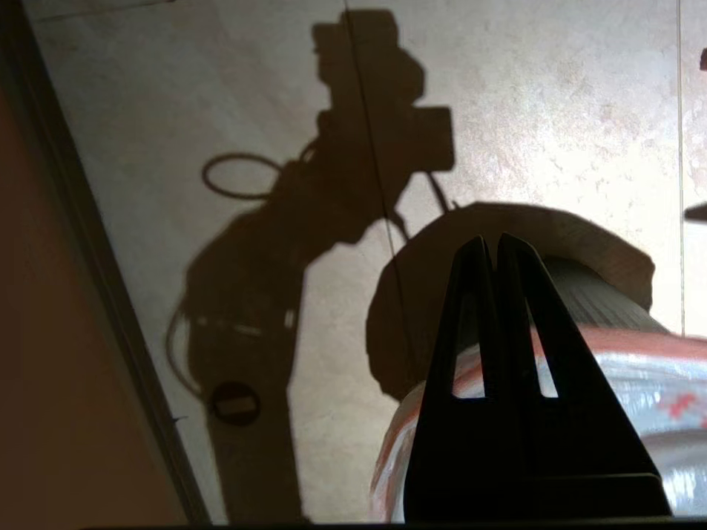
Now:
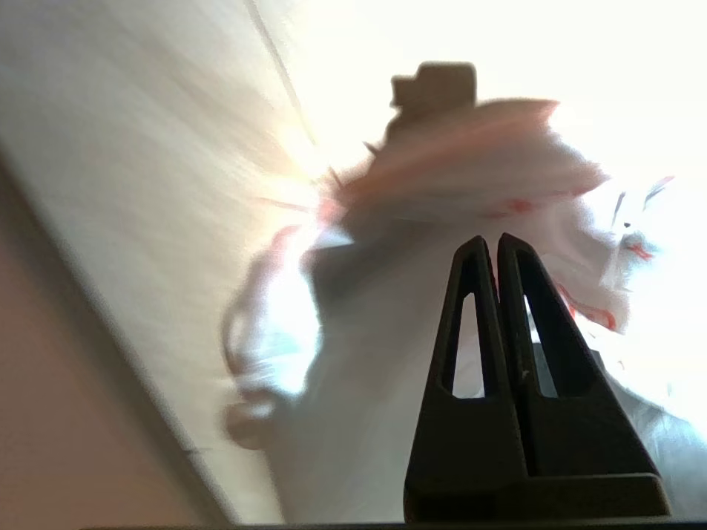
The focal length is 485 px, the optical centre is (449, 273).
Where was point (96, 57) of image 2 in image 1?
[192, 47]
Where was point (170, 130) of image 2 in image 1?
[247, 132]
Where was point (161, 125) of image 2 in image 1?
[239, 125]
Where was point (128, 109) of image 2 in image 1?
[210, 102]
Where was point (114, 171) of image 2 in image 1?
[177, 151]
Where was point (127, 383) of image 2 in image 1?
[131, 347]
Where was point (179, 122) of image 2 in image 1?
[258, 128]
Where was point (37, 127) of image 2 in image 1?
[106, 89]
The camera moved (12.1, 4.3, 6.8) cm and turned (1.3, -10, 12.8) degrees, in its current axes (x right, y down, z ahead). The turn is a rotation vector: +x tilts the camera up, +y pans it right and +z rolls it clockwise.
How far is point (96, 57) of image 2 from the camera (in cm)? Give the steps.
Same point in image 1: (192, 47)
Lens distortion: small
Without the rotation = (192, 47) rotated by (-1.3, 10, -12.8) degrees = (256, 125)
Disparity in x = 256 − 96 = 160 px
Pixels from centre = 256 − 449 = -193 px
Depth = (focal length × move right − pixels from centre × move ahead) ÷ disparity = (485 × 12.1 − (-193) × 6.8) ÷ 160 = (5868.5 − (-1312.4)) ÷ 160 = 7180.9 ÷ 160 = 44.9 cm
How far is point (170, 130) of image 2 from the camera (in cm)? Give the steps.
Same point in image 1: (247, 132)
Lens distortion: small
Without the rotation = (247, 132) rotated by (-1.3, 10, -12.8) degrees = (318, 188)
Disparity in x = 318 − 170 = 148 px
Pixels from centre = 318 − 449 = -131 px
Depth = (focal length × move right − pixels from centre × move ahead) ÷ disparity = (485 × 12.1 − (-131) × 6.8) ÷ 148 = (5868.5 − (-890.8)) ÷ 148 = 6759.3 ÷ 148 = 45.7 cm
